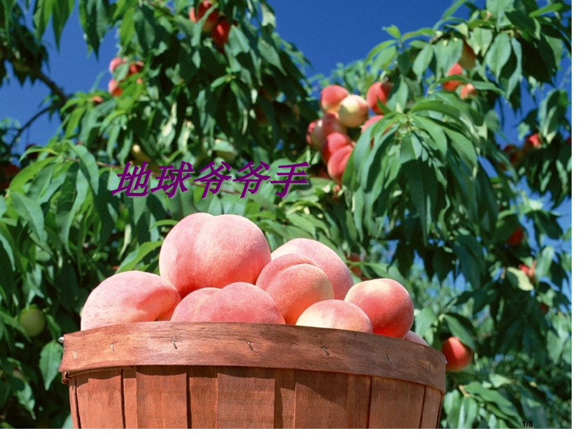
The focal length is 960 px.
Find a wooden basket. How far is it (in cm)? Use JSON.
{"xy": [250, 379], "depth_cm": 73.2}
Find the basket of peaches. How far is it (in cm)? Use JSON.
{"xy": [250, 340], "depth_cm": 73.1}
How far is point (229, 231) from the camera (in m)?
0.861
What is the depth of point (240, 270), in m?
0.855
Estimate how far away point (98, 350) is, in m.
0.766
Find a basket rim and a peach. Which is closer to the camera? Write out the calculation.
Basket rim: at (253, 350), depth ~ 73.1 cm
Peach: at (212, 252), depth ~ 85.4 cm
Comparison: 73.1 < 85.4
Closer: basket rim
